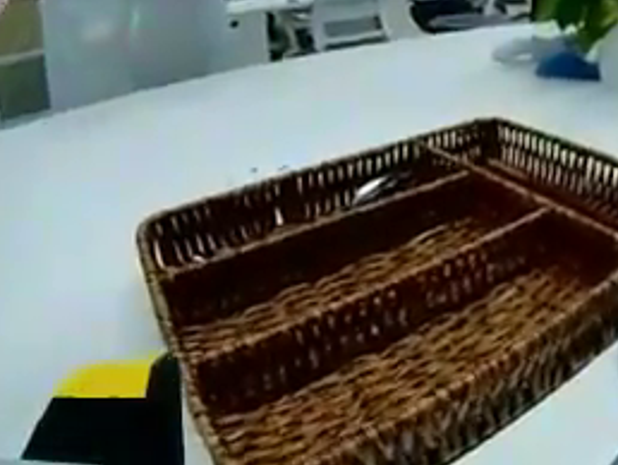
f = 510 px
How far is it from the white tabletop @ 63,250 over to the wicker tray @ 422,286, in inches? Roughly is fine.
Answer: 14in
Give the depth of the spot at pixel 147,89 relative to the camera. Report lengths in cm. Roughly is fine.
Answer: 101cm
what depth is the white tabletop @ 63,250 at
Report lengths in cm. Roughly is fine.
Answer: 45cm
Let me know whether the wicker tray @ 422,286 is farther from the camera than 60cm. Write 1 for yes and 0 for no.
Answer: 0
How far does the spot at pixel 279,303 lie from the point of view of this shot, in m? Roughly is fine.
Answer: 0.34m
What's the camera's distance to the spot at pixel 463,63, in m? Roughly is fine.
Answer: 0.89m
